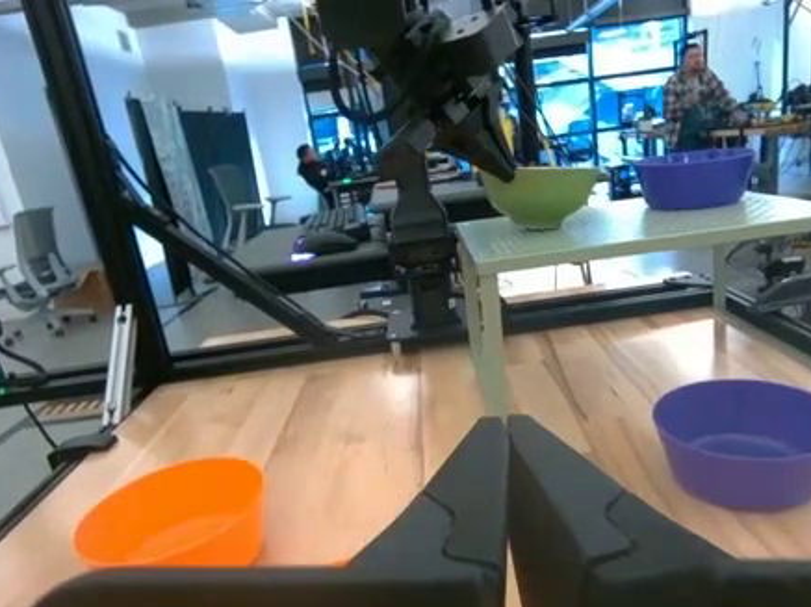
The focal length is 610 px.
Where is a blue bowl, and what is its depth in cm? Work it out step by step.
Pixel: (691, 179)
Edge pixels: (641, 185), (750, 175)
Size in pixels = √((750 - 641)² + (185 - 175)²) = 109 px
True size ≈ 10.2 cm
Distance = focal length × true size / size in pixels = 610 × 10.2 / 109 = 57.1 cm
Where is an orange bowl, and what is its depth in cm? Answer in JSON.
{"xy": [180, 518], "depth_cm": 44.3}
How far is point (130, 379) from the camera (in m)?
0.694
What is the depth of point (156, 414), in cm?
66.4
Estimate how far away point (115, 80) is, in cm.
413.2
